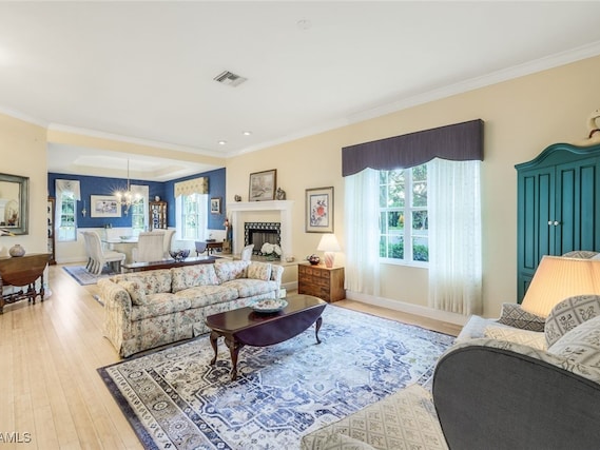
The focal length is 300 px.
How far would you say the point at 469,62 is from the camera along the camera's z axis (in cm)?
313

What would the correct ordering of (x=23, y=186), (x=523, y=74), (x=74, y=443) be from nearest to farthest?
(x=74, y=443) → (x=523, y=74) → (x=23, y=186)

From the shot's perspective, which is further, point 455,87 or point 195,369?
point 455,87

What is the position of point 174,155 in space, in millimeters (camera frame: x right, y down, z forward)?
(-2676, -1478, 6405)

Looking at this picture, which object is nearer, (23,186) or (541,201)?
(541,201)

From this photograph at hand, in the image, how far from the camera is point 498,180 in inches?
135

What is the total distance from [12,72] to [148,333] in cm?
312

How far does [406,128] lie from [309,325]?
9.54 ft

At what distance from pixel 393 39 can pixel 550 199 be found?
198 centimetres

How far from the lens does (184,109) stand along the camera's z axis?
429 cm

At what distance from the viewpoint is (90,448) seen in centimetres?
172

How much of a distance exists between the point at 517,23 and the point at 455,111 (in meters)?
1.25

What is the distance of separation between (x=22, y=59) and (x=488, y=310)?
5587mm

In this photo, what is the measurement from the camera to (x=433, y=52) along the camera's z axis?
9.53 feet

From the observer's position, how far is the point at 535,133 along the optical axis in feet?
10.4

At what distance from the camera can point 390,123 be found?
14.1ft

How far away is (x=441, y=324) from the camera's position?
3752 millimetres

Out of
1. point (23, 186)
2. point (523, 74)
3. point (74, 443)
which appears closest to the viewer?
point (74, 443)

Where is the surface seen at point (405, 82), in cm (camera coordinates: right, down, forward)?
(123, -167, 357)

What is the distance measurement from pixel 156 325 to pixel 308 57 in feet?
9.97

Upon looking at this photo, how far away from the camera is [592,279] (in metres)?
1.37

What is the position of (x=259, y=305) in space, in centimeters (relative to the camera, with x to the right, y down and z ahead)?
(-38, 76, 286)

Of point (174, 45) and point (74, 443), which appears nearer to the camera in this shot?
point (74, 443)
